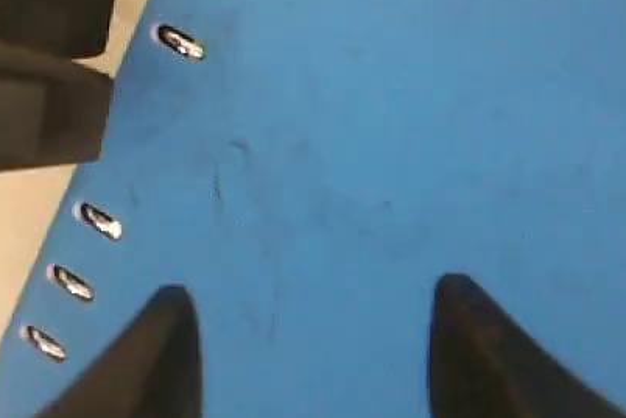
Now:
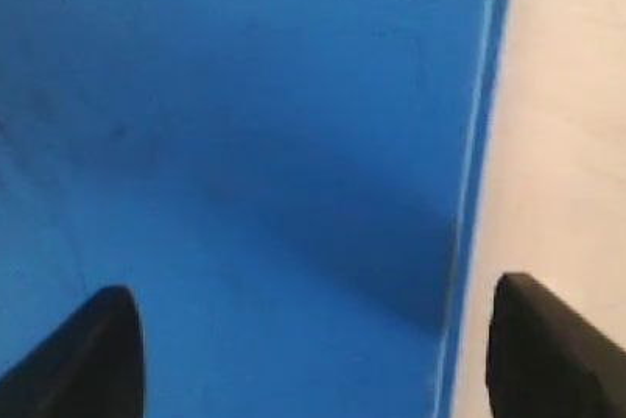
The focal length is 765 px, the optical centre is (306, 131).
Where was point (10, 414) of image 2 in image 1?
on the gripper
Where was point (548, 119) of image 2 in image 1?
out of view
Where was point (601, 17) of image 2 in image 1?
out of view
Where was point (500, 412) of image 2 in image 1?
on the gripper
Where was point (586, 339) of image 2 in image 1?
on the gripper
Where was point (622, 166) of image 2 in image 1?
out of view
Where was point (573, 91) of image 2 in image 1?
out of view
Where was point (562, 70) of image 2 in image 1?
out of view
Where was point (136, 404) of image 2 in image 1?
on the gripper
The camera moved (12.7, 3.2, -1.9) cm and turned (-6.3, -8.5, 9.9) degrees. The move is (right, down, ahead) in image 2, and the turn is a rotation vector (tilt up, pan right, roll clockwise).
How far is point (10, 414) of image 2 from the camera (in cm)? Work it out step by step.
Match in image 1: it moves with the camera, so can't triangulate
Depth ≈ 8.1 cm
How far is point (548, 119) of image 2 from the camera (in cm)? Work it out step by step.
Match in image 1: out of view, so can't triangulate
Depth ≈ 13.0 cm
